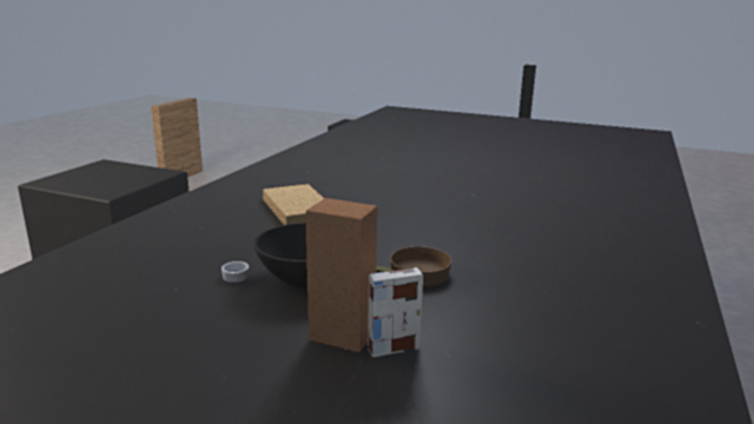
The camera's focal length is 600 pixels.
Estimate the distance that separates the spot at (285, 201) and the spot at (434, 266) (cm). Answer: 31.4
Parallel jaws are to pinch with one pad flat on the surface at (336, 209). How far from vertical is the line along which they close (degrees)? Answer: 1
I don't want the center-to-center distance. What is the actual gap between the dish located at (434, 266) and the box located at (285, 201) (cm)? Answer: 18.9
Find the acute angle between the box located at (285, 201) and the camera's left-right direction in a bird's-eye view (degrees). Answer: 66
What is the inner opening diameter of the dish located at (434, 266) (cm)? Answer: 8.0
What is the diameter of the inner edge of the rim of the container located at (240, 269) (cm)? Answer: 3.0
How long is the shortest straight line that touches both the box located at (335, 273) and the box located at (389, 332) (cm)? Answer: 0.5
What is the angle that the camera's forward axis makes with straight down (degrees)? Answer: 70
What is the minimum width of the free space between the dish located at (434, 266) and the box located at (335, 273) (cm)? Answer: 12.4
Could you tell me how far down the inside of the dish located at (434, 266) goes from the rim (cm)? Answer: 1.8
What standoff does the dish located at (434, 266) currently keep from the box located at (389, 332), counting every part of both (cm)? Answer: 12.9
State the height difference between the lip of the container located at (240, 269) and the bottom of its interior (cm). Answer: 1.0
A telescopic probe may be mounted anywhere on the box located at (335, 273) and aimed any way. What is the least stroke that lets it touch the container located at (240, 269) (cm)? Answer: 15.3
